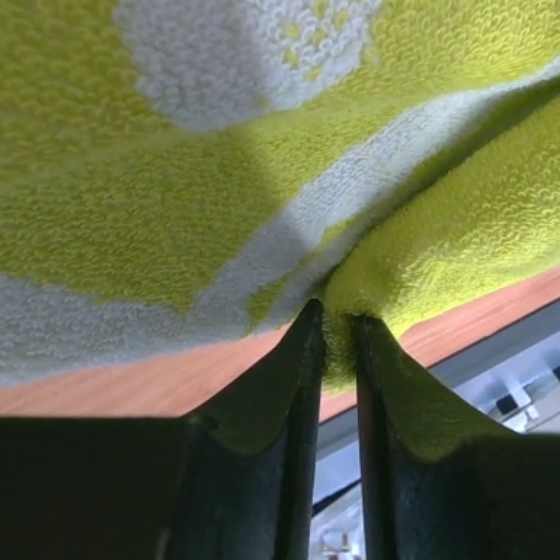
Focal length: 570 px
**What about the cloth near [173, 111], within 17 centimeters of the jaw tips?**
yes

